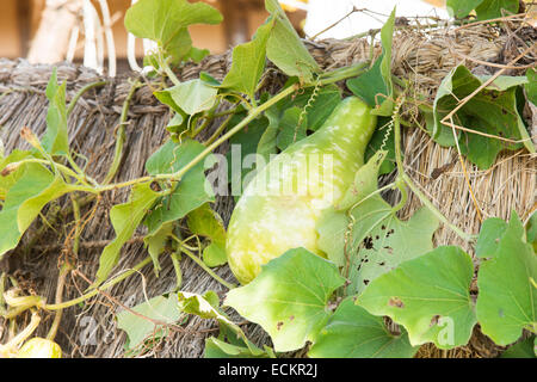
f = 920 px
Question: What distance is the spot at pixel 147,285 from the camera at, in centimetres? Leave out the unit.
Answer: 137.6

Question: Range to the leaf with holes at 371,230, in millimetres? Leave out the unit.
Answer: 1156

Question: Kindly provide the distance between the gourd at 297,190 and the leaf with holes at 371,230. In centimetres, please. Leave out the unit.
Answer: 11.1

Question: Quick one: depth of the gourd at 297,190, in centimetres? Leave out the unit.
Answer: 118.9

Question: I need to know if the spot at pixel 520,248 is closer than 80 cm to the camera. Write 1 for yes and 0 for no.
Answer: 0

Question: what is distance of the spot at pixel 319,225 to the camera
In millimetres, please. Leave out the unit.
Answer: 1157

